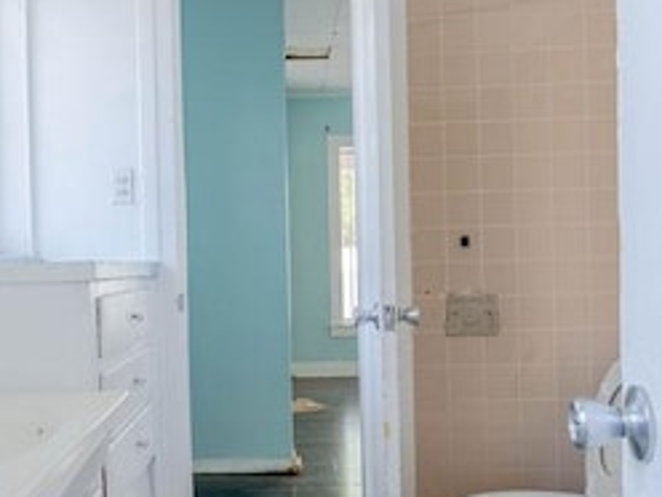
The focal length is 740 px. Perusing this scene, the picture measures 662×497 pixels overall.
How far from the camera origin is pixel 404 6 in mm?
2463

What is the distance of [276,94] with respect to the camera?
11.9ft

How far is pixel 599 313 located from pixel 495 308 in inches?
13.1

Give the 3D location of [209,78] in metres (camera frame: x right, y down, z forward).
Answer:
(-0.61, -0.83, 3.62)

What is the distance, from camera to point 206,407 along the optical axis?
370 cm

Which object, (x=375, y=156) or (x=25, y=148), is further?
(x=25, y=148)

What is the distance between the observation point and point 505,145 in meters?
2.48

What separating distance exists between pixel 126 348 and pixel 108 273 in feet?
0.89

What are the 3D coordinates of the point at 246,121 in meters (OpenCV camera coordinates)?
(-0.43, -0.63, 3.65)

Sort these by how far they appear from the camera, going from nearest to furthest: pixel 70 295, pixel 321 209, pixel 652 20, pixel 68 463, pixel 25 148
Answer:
pixel 652 20 → pixel 68 463 → pixel 70 295 → pixel 25 148 → pixel 321 209

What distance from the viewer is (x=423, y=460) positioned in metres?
2.45

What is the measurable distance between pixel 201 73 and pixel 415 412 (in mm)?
2042

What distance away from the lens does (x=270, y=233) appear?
12.0 feet

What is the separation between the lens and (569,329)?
2485mm

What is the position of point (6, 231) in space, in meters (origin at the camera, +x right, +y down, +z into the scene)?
(-1.07, -0.06, 2.33)

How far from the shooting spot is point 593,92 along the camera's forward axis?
2499 mm

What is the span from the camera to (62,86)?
7.90 feet

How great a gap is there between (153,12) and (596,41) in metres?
1.45

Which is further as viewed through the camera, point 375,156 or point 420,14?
point 420,14

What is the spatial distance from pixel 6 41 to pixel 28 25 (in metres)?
0.09

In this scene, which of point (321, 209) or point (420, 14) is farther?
point (321, 209)

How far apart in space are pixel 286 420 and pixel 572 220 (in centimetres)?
187

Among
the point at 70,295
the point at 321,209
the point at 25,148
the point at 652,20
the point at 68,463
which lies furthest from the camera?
the point at 321,209
